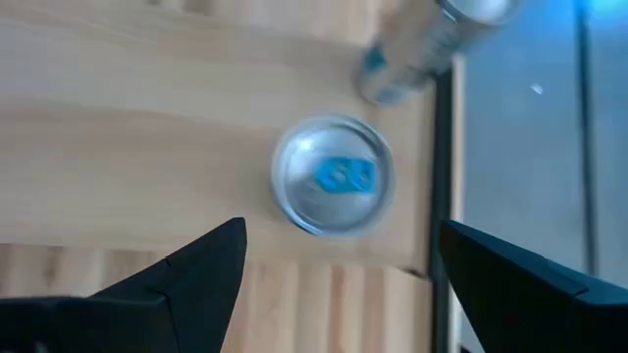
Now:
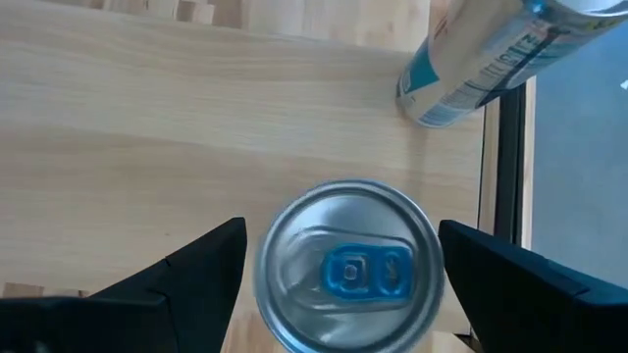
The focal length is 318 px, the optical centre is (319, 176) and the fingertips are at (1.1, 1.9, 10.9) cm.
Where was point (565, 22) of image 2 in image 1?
[465, 24]
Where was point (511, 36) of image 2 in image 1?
[435, 32]
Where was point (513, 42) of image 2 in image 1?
[437, 36]
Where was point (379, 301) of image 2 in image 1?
[355, 194]
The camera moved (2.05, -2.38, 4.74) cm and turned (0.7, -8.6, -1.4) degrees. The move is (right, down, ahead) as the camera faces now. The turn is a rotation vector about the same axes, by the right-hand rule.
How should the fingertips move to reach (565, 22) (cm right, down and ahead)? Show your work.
Match in image 1: (465, 24)
Lens distortion: small
With the camera's turn undone = (465, 24) rotated by (-0.7, 8.6, 1.4) degrees = (531, 20)
Shift in x = 531 - 565 = -34 px
Pixels from centre = 531 - 319 = 212 px
Depth = (focal length · move right - pixels from centre · move ahead) / shift = (318 · 2.05 - 212 · 4.74) / (-34) = (651.9 - 1004.88) / (-34) = -352.98 / (-34) = 10.4 cm
Right of the camera = (x - centre x) · depth / focal length = (565 - 319) · 10.4 / 318 = 8.0 cm
Down from the camera = (y - centre y) · depth / focal length = (22 - 176) · 10.4 / 318 = -5.0 cm
From the fingertips = (right, down, depth) - fingertips = (8.0, -5.0, 10.4) - (1.1, 1.9, 10.9) = (6.9, -6.9, -0.5) cm
Would closing now pinch that exact spot? no
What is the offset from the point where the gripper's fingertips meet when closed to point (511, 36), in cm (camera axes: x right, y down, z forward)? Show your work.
Match in image 1: (435, 32)
Lens distortion: small
With the camera's turn undone = (435, 32) rotated by (-0.7, 8.6, 1.4) degrees = (496, 30)
Shift in x = 496 - 511 = -15 px
Pixels from centre = 496 - 319 = 177 px
Depth = (focal length · move right - pixels from centre · move ahead) / shift = (318 · 2.05 - 177 · 4.74) / (-15) = (651.9 - 838.98) / (-15) = -187.08 / (-15) = 12.5 cm
Right of the camera = (x - centre x) · depth / focal length = (511 - 319) · 12.5 / 318 = 7.5 cm
Down from the camera = (y - centre y) · depth / focal length = (36 - 176) · 12.5 / 318 = -5.5 cm
From the fingertips = (right, down, depth) - fingertips = (7.5, -5.5, 12.5) - (1.1, 1.9, 10.9) = (6.4, -7.4, 1.6) cm
Would closing now pinch that exact spot? no
